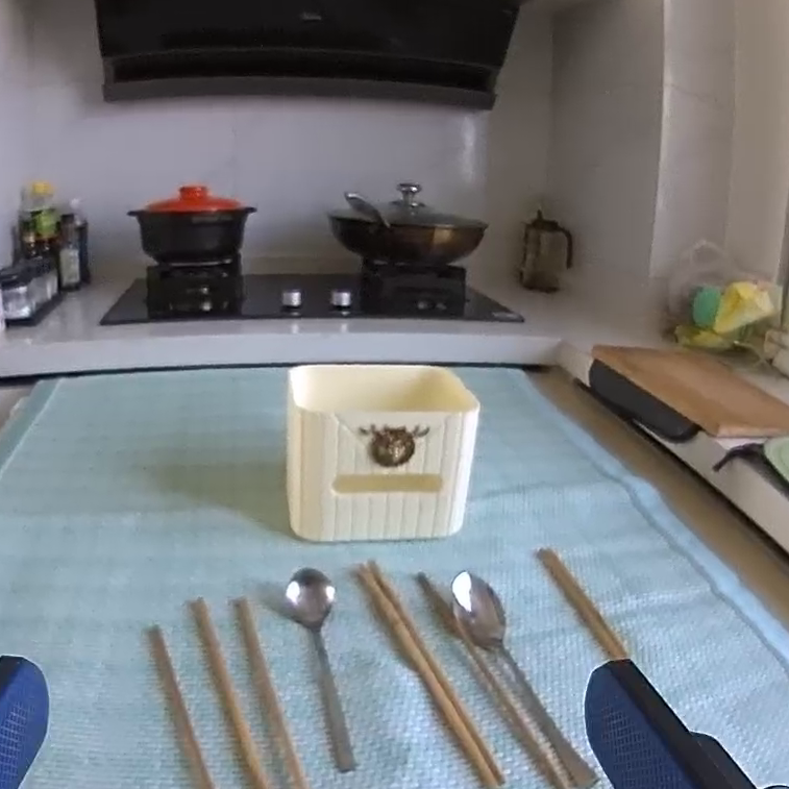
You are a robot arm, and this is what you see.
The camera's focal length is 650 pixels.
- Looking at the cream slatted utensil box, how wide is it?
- approx. 15.8 centimetres
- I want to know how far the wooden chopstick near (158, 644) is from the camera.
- approx. 44.9 centimetres
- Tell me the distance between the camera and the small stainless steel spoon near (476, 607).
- approx. 46.4 centimetres
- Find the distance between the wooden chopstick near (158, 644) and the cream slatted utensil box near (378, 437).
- approx. 23.9 centimetres
